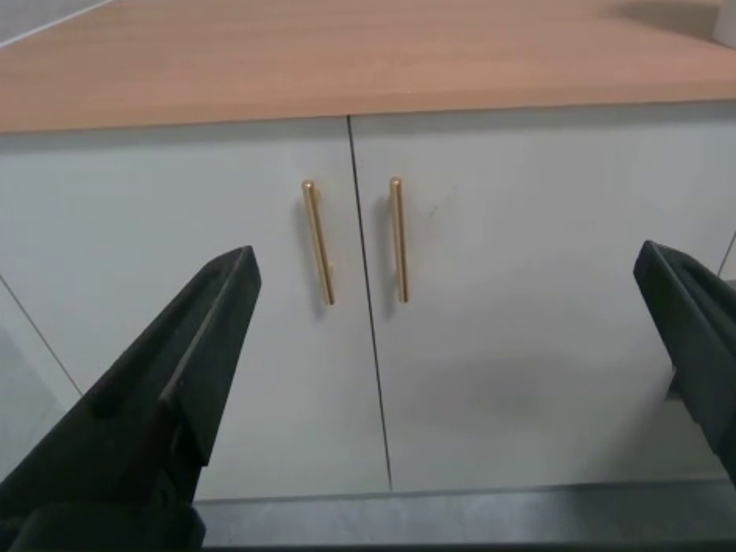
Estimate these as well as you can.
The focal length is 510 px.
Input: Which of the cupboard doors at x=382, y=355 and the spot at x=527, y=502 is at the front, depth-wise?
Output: cupboard doors at x=382, y=355
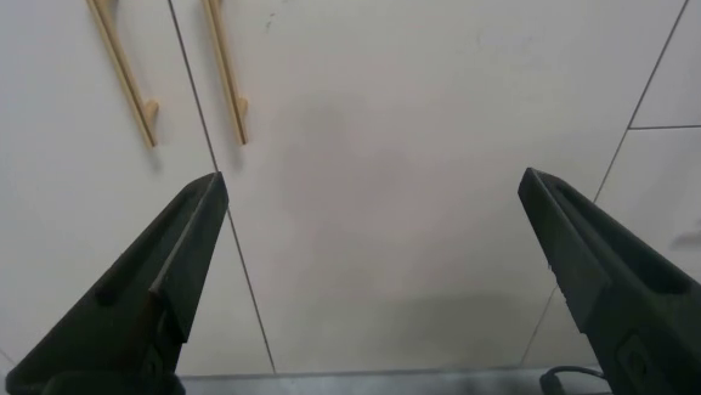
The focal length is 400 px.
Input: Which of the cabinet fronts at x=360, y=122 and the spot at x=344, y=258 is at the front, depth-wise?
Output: cabinet fronts at x=360, y=122
